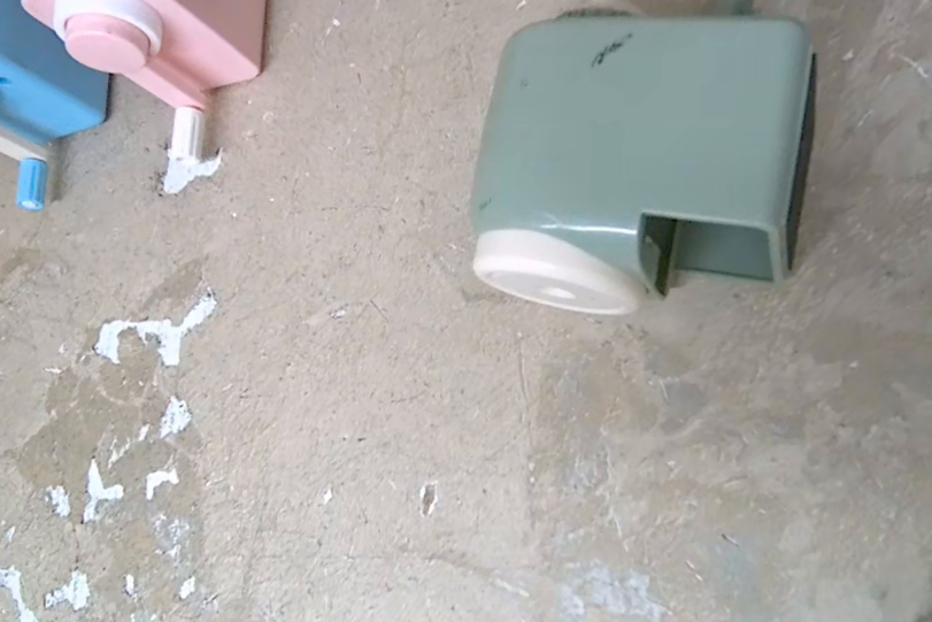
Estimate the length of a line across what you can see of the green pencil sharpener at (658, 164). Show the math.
True size: about 8.0 cm
Edge pixels: (477, 164), (807, 164)
Apparent size = 807 - 477 = 330 px
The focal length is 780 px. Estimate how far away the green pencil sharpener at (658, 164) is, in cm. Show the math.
Depth = focal length * true size / apparent size = 780 * 8.0 / 330 = 18.9 cm
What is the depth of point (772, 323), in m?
0.221
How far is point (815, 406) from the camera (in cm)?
21.2
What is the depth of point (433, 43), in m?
0.289
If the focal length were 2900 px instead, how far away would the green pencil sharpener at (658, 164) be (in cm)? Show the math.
Depth = focal length * true size / apparent size = 2900 * 8.0 / 330 = 70.3 cm
